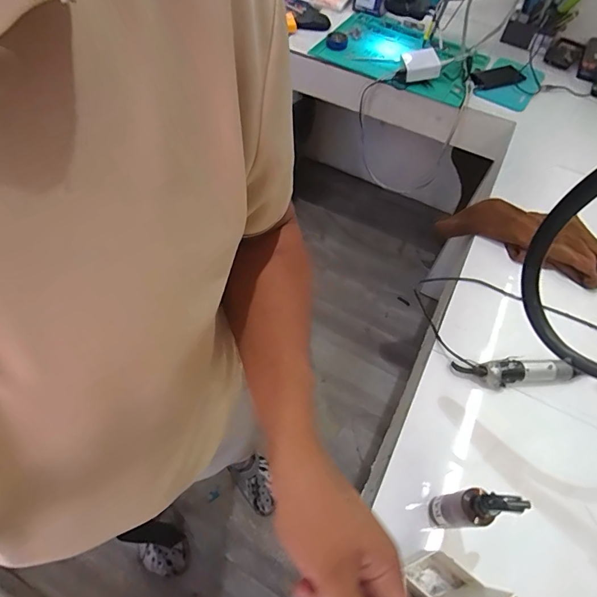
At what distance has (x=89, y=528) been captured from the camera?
0.994 ft

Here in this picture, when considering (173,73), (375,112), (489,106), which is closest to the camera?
(173,73)

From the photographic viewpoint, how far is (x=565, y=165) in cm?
89.9

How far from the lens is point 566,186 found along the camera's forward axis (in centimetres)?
90.1

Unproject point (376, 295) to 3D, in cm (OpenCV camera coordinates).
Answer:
(32.0, -1.0, 162.3)

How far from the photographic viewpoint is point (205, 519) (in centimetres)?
119.2

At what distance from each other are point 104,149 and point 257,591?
126.2 centimetres

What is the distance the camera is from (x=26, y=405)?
0.188 meters

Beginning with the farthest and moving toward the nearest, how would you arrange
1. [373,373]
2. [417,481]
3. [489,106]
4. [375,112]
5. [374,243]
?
1. [374,243]
2. [373,373]
3. [375,112]
4. [489,106]
5. [417,481]

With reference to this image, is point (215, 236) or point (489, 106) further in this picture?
point (489, 106)

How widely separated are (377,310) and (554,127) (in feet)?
2.706

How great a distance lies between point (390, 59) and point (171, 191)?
110.2 cm

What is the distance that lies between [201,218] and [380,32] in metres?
1.187

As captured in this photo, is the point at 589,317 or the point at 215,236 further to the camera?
the point at 589,317

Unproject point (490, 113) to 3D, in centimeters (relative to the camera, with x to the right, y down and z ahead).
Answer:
(47.4, -45.5, 97.9)

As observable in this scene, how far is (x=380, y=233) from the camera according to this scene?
1.776 m

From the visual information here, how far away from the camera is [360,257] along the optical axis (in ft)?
5.747

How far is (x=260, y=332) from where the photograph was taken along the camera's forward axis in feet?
1.149

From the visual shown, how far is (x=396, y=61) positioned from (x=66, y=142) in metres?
1.098

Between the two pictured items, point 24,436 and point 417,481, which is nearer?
point 24,436

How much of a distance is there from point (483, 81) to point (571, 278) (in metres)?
0.631

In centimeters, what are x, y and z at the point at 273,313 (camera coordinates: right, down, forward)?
(-2.2, 1.3, 35.2)

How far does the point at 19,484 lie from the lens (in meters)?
0.223
